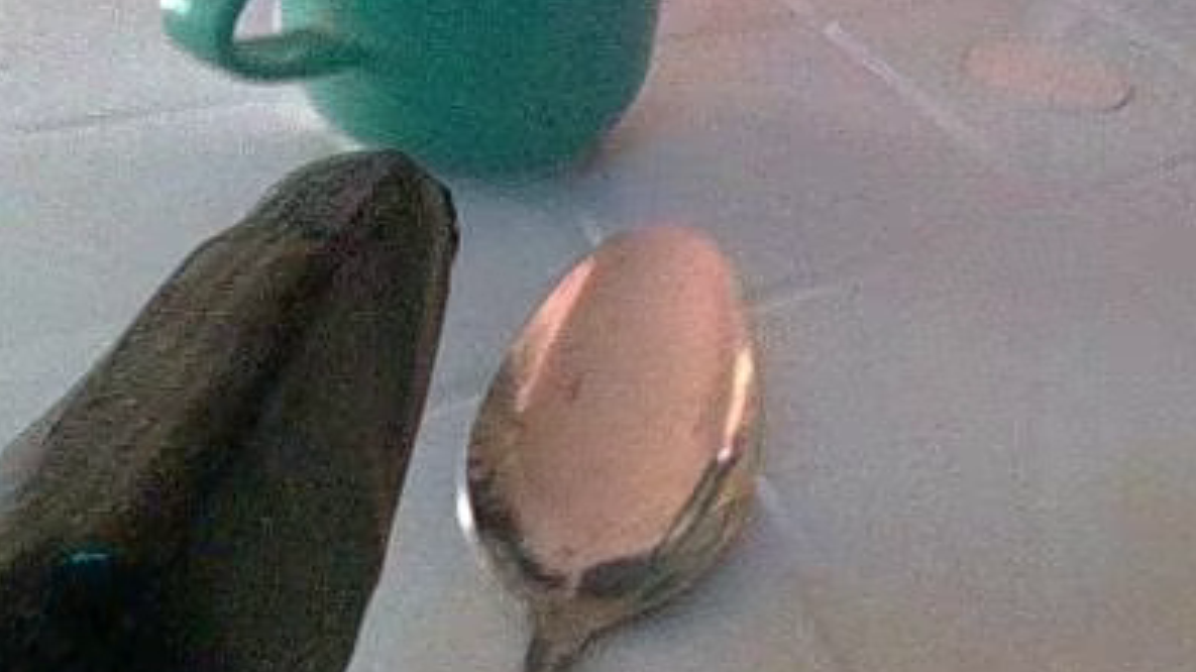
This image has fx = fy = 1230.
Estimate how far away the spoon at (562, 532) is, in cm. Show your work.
True size ≈ 3.3 cm
Edge pixels: (463, 462), (663, 604)
Apparent size = sqrt((663 - 463)^2 + (604 - 462)^2) = 245 px
Depth = focal length * true size / apparent size = 1230 * 3.3 / 245 = 16.6 cm
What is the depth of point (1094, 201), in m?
0.286
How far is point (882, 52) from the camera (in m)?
0.347
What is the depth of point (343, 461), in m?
0.077
